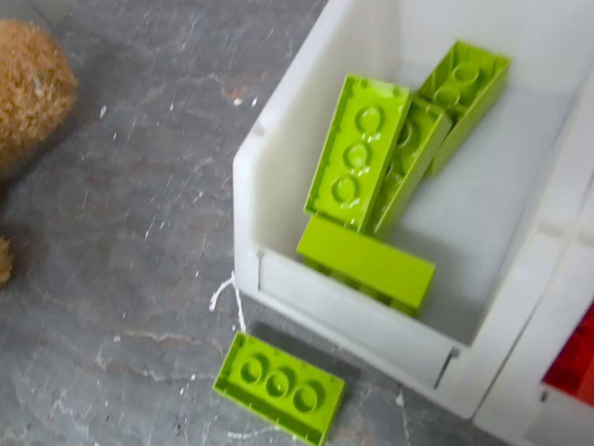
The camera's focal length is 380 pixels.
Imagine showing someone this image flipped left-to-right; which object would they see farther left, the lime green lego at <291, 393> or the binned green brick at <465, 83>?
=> The binned green brick
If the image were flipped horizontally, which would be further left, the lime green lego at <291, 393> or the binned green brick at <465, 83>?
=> The binned green brick
